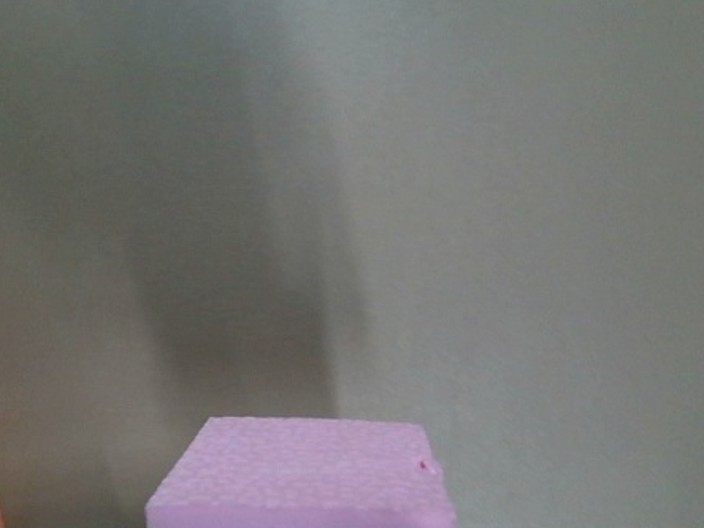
Please report the distance between the lens and pixel (x=57, y=184). Answer in centimeters.
=> 27 cm
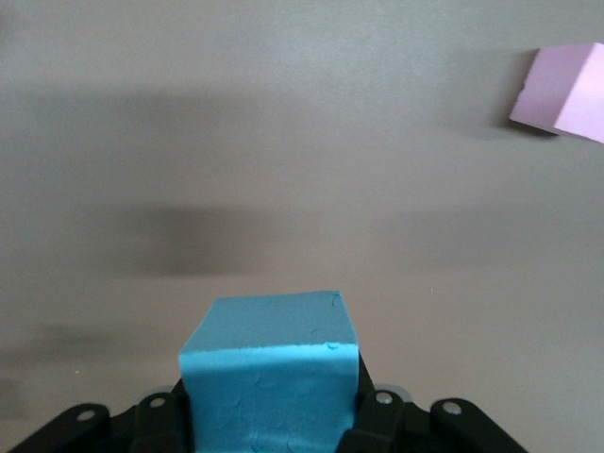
Please report the distance between the lens and pixel (x=463, y=311). Answer in centimeters.
=> 41 cm
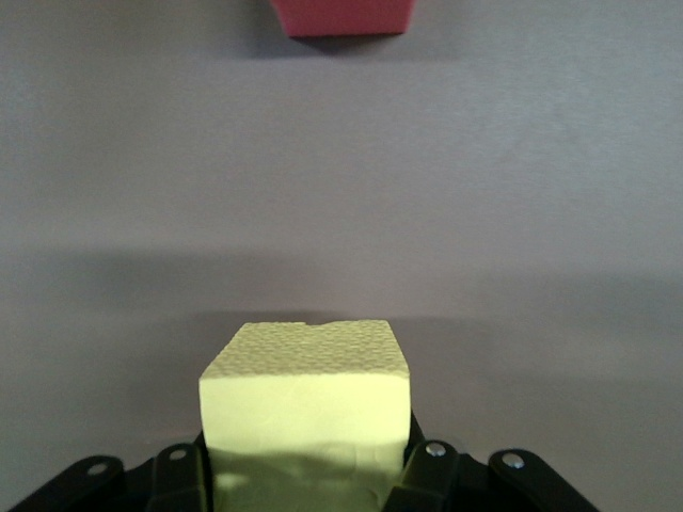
Please report the distance between the lens and the red block @ (x=342, y=16). Answer in centimeters.
=> 18 cm
